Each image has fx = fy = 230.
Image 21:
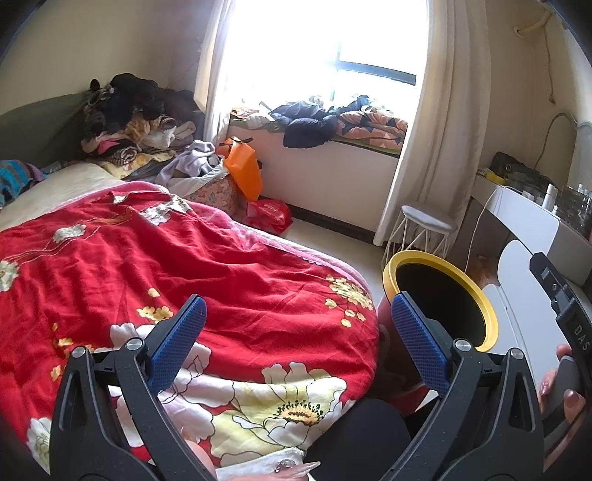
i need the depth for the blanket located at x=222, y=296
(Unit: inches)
11.5
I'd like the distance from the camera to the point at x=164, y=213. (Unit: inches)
18.4
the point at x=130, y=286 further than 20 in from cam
No.
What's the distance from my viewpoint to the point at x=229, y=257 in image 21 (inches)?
14.7
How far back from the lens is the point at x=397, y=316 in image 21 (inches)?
3.9
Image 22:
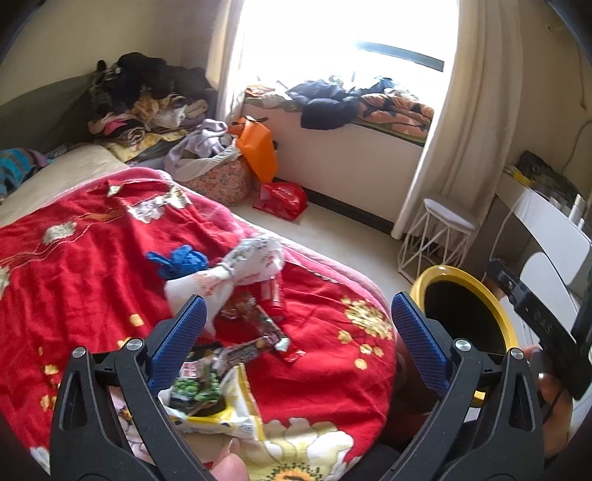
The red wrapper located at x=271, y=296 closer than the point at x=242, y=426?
No.
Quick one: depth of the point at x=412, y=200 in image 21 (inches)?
47.6
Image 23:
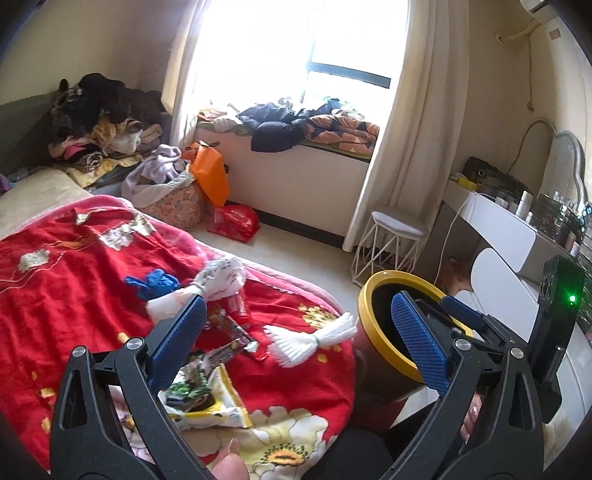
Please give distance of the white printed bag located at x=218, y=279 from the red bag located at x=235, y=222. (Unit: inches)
48.1
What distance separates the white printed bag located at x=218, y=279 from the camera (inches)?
11.7
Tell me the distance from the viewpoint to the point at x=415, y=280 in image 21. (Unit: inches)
17.8
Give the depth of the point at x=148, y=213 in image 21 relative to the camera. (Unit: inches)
18.2
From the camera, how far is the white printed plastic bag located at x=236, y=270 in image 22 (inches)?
10.0
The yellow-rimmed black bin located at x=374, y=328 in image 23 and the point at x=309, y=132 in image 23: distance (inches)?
53.0
